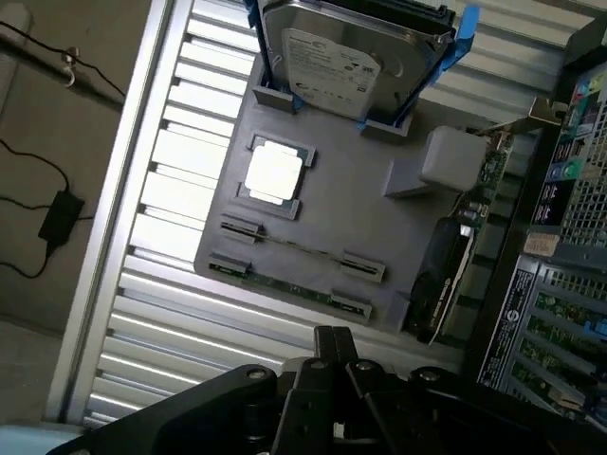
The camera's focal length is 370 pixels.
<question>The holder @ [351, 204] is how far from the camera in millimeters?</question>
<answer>329 mm</answer>
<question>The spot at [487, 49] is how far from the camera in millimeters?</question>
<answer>328 mm</answer>
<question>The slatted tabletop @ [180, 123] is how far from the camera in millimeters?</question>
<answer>339 mm</answer>
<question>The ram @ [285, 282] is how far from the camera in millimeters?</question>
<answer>334 mm</answer>
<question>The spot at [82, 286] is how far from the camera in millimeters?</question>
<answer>342 mm</answer>
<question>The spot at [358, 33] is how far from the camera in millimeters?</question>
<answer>190 mm</answer>
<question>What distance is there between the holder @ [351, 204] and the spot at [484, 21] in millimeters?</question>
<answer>201 mm</answer>
